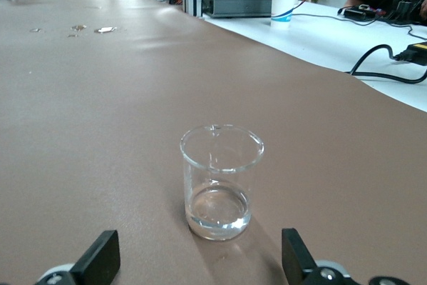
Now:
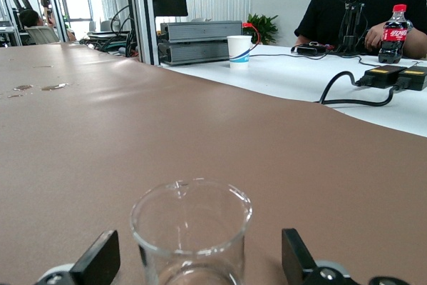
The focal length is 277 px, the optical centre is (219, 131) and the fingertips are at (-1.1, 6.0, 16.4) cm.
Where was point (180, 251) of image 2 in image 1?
[211, 167]
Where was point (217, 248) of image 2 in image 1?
[236, 169]
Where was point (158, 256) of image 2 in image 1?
[196, 169]
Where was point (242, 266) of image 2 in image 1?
[251, 190]
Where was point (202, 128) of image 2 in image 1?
[235, 84]
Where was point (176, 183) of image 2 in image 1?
[212, 126]
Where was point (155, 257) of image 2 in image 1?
[192, 173]
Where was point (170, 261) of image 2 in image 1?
[200, 181]
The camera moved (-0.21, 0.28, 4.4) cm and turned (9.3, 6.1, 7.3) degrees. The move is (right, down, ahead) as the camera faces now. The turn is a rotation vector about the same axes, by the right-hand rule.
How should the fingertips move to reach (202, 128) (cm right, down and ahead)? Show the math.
Same point in image 1: (235, 84)
Lens distortion: small
Without the rotation = (235, 84) rotated by (-9.3, -6.1, -7.3) degrees = (202, 130)
Disparity in y = 130 − 128 = 2 px, too small to triangulate
Estimated depth ≈ 34.2 cm
Right of the camera = (x − centre x) × depth ÷ focal length = (202 − 219) × 34.2 ÷ 277 = -2.1 cm
Down from the camera = (y − centre y) × depth ÷ focal length = (128 − 131) × 34.2 ÷ 277 = -0.4 cm
From the fingertips = (right, down, depth) − fingertips = (-2.1, -0.4, 34.2) − (-1.1, 6.0, 16.4) = (-1.0, -6.4, 17.8) cm
Between the fingers? no
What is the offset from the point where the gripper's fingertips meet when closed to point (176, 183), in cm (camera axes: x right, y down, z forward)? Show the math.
Same point in image 1: (212, 126)
Lens distortion: small
Without the rotation = (212, 126) rotated by (-9.3, -6.1, -7.3) degrees = (184, 174)
Disparity in y = 174 − 183 = -9 px, too small to triangulate
Estimated depth ≈ 22.8 cm
Right of the camera = (x − centre x) × depth ÷ focal length = (176 − 219) × 22.8 ÷ 277 = -3.5 cm
Down from the camera = (y − centre y) × depth ÷ focal length = (183 − 131) × 22.8 ÷ 277 = 4.3 cm
From the fingertips = (right, down, depth) − fingertips = (-3.5, 4.3, 22.8) − (-1.1, 6.0, 16.4) = (-2.4, -1.7, 6.4) cm
Between the fingers? no
